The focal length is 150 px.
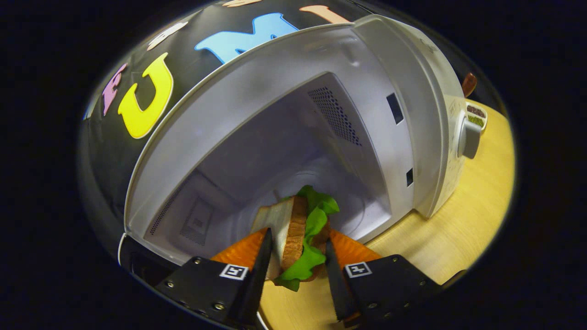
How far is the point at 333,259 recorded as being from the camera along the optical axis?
0.080 m

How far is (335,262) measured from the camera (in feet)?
0.244

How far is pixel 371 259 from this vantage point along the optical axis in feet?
0.228

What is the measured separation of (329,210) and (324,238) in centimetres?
2.8

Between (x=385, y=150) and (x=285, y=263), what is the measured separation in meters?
0.116

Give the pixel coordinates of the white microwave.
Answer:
(403, 60)

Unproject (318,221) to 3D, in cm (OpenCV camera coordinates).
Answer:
(1.9, 4.8, 11.0)

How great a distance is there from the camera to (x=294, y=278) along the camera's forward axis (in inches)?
3.22

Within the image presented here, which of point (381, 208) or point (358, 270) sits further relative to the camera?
point (381, 208)

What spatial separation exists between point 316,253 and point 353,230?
0.078 meters

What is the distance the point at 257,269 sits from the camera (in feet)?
0.219

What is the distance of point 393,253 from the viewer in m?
0.119

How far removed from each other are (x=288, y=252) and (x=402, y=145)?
0.122 metres

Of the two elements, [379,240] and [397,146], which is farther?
[379,240]

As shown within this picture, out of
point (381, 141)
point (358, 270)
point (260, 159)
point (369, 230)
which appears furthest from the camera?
point (260, 159)

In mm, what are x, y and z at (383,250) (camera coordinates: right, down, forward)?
(110, 116, 132)

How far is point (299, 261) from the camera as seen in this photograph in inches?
3.48

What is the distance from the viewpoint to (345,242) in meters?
0.098
